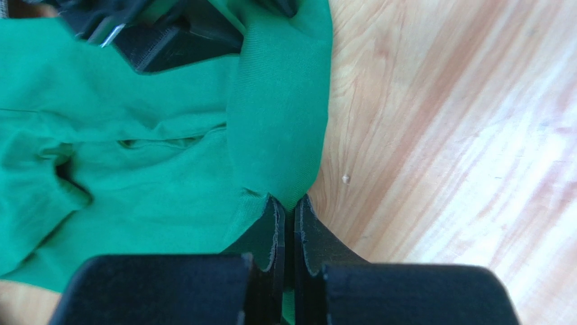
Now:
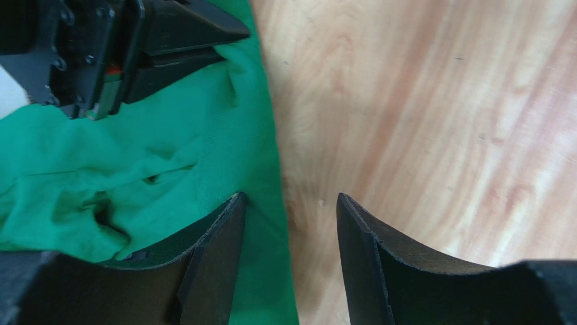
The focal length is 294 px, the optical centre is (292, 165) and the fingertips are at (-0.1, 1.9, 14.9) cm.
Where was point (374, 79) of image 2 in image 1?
[427, 46]
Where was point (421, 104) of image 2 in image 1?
[479, 80]
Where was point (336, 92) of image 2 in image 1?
[379, 56]
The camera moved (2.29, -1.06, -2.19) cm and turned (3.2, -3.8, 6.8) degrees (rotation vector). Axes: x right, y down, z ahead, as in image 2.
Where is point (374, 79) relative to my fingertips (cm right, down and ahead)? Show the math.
In image 1: (427, 46)
Lens distortion: small
Corrected for the turn = (427, 46) rotated by (-3.2, 3.8, -6.8) degrees = (434, 45)
Shift in x = 434 - 374 = 60 px
Pixels from centre = 434 - 292 = 142 px
Depth = (focal length · move right - pixels from centre · move ahead) / shift = (294 · 2.29 - 142 · (-2.19)) / 60 = (673.26 - (-310.98)) / 60 = 984.24 / 60 = 16.4 cm
Right of the camera = (x - centre x) · depth / focal length = (374 - 292) · 16.4 / 294 = 4.6 cm
Down from the camera = (y - centre y) · depth / focal length = (79 - 165) · 16.4 / 294 = -4.8 cm
From the fingertips = (right, down, depth) - fingertips = (4.6, -4.8, 16.4) - (-0.1, 1.9, 14.9) = (4.7, -6.7, 1.5) cm
Would closing now pinch that exact spot? no
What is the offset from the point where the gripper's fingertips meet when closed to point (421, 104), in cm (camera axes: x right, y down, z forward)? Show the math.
In image 1: (479, 80)
Lens distortion: small
Corrected for the turn = (479, 80) rotated by (-3.2, 3.8, -6.8) degrees = (493, 71)
Shift in x = 493 - 421 = 72 px
Pixels from centre = 493 - 292 = 201 px
Depth = (focal length · move right - pixels from centre · move ahead) / shift = (294 · 2.29 - 201 · (-2.19)) / 72 = (673.26 - (-440.19)) / 72 = 1113.45 / 72 = 15.5 cm
Right of the camera = (x - centre x) · depth / focal length = (421 - 292) · 15.5 / 294 = 6.8 cm
Down from the camera = (y - centre y) · depth / focal length = (104 - 165) · 15.5 / 294 = -3.2 cm
From the fingertips = (right, down, depth) - fingertips = (6.8, -3.2, 15.5) - (-0.1, 1.9, 14.9) = (6.9, -5.1, 0.6) cm
Would closing now pinch that exact spot? no
